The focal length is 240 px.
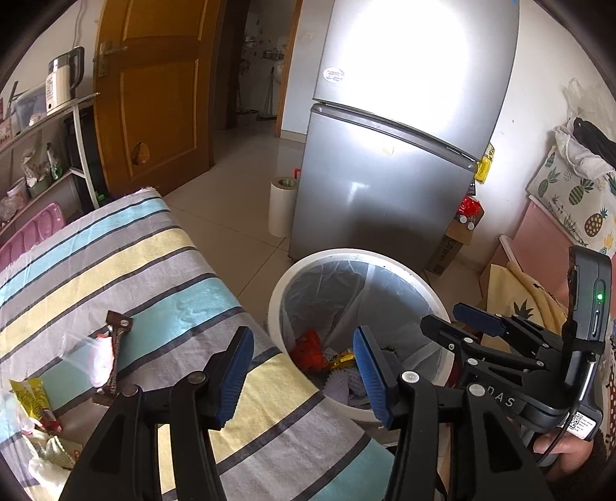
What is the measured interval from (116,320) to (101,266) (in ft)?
0.338

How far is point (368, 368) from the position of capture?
0.093m

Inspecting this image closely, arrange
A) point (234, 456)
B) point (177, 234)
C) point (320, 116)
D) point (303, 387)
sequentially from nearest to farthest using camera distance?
point (234, 456) < point (303, 387) < point (177, 234) < point (320, 116)

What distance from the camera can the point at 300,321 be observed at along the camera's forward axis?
39.2cm

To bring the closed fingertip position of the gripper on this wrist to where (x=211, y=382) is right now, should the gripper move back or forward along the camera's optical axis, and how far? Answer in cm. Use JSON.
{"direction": "back", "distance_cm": 5.7}

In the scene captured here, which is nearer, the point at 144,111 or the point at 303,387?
the point at 303,387

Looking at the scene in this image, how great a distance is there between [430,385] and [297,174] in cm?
116.1

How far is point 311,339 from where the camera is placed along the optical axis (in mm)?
397

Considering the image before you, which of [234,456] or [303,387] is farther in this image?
[303,387]

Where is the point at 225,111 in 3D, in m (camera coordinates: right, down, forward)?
(-0.950, -1.880, 2.233)

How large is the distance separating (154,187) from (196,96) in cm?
60.9

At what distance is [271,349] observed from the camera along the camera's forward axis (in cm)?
18.5

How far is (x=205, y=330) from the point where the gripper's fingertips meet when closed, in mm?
102

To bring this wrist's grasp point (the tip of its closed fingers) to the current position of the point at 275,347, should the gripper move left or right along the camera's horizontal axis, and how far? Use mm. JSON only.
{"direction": "left", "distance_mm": 25}

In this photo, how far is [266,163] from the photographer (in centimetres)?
171.1

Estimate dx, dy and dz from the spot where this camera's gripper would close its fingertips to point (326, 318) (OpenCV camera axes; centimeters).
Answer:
(3.9, 5.5, 30.0)

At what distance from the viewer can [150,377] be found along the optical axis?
143mm

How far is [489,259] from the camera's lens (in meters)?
1.059

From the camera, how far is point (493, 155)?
68.6 cm

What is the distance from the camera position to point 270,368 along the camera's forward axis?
17.2 cm

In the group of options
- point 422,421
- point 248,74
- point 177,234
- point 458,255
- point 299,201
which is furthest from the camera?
point 248,74

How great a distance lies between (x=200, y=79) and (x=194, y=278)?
4.757ft

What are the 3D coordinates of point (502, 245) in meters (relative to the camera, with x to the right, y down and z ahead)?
(0.992, -0.121, 0.879)

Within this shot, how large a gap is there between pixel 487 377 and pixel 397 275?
0.260 meters

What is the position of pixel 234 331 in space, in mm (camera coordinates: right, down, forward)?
(-60, 52, 189)

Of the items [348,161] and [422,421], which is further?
[348,161]

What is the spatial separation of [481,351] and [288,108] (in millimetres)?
2607
